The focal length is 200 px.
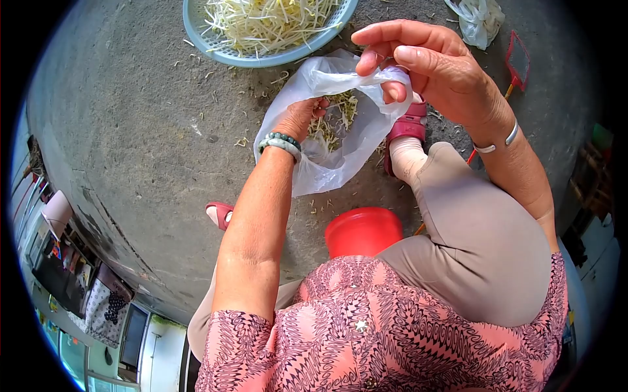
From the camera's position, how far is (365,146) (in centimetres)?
27.9

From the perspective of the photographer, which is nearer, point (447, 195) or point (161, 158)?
point (447, 195)

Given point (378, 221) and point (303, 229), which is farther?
point (303, 229)

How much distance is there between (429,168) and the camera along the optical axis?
0.301 m

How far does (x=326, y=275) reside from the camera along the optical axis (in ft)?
1.027

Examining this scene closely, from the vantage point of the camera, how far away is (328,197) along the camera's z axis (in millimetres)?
553

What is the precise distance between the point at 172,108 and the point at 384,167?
22.68 inches

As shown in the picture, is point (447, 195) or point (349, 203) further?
point (349, 203)

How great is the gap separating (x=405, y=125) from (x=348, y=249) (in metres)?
0.342

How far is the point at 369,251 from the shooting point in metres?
0.504

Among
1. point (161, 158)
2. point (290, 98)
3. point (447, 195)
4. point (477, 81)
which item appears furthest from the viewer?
point (161, 158)

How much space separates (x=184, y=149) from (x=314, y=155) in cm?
36.7

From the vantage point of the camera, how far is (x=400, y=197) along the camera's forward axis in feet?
1.817

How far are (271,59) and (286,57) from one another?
0.074 feet

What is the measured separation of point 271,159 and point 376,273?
0.237 meters

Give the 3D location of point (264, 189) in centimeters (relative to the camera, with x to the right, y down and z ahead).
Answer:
(-7.3, -0.3, 25.4)

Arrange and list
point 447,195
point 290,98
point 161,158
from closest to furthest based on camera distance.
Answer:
point 447,195 → point 290,98 → point 161,158

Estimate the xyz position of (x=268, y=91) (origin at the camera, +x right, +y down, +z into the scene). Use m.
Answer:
(-0.109, -0.210, 0.373)

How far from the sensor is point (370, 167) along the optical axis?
50.0cm

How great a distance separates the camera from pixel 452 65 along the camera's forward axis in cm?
9.7

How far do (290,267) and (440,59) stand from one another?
2.837 feet

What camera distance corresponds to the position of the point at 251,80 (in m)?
0.360

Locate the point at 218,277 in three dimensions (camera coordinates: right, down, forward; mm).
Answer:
(-124, 104, 205)
